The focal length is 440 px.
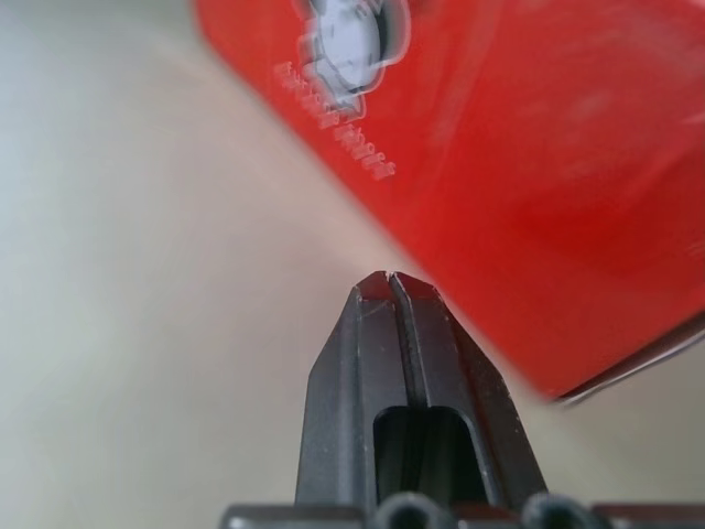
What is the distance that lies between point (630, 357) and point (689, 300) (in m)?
0.025

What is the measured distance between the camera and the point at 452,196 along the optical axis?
0.119 metres

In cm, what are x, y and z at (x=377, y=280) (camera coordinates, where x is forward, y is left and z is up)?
(9.3, -0.6, -0.3)

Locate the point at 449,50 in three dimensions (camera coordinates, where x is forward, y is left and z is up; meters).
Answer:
(0.098, -0.023, 0.049)

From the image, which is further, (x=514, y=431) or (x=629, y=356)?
(x=629, y=356)

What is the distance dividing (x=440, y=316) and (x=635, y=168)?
47 millimetres

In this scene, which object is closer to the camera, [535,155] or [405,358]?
[405,358]

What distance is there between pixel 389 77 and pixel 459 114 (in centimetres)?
2.5

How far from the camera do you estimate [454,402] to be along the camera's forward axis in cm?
6.0

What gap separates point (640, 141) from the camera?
77mm

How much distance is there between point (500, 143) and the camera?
0.098 m

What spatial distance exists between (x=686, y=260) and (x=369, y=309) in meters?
0.060

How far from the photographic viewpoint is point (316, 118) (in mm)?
152

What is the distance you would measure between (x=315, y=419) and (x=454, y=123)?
0.078 metres

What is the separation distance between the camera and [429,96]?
10.9 centimetres

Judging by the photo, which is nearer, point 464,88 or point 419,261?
point 464,88

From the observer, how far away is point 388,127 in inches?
4.98

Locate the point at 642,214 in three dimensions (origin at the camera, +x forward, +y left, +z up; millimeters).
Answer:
(82, -56, 10)

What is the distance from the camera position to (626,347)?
0.097 metres

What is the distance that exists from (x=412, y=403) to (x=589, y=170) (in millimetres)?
60

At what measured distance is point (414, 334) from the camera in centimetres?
6.9

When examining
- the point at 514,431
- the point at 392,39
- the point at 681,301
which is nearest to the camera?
the point at 514,431

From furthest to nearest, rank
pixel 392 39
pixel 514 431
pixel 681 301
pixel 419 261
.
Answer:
pixel 419 261 → pixel 392 39 → pixel 681 301 → pixel 514 431
